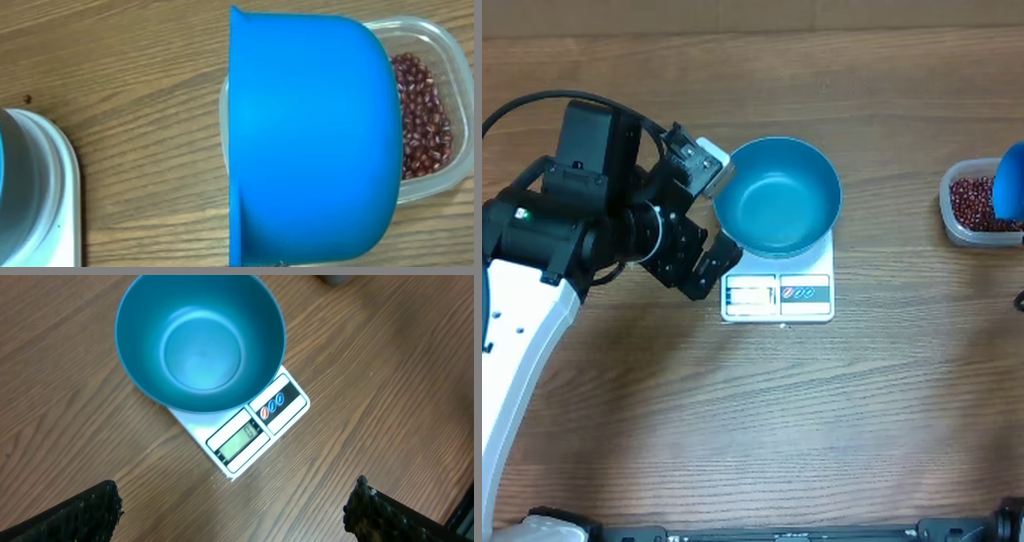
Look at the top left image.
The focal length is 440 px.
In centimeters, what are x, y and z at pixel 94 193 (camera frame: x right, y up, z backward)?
(-12.2, -5.2, -38.3)

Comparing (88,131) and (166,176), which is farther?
(88,131)

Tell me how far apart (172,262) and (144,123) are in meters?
0.121

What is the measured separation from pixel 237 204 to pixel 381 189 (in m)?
0.031

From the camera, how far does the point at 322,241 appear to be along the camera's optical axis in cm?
9.5

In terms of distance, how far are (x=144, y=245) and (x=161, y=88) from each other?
0.445ft

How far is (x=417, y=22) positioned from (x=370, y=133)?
21.7 centimetres

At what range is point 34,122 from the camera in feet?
1.251

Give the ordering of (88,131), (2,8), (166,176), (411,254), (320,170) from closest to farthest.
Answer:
(320,170)
(411,254)
(166,176)
(88,131)
(2,8)

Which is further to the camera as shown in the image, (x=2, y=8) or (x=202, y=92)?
(x=2, y=8)

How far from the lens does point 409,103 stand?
29.7 centimetres

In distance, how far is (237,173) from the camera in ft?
0.290

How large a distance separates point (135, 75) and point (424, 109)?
0.247 m

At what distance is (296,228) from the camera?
93 mm

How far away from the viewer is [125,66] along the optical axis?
409mm

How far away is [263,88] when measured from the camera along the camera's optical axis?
91mm

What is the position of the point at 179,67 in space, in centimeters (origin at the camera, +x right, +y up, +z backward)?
(-5.1, 5.8, -39.4)

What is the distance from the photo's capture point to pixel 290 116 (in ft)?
0.295

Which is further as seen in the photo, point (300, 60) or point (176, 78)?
point (176, 78)

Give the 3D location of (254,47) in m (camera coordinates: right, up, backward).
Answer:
(0.004, 0.018, -0.096)

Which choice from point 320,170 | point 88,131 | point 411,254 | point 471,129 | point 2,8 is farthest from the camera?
point 2,8

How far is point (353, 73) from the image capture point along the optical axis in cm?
9.5

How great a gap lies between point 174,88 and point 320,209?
0.312m
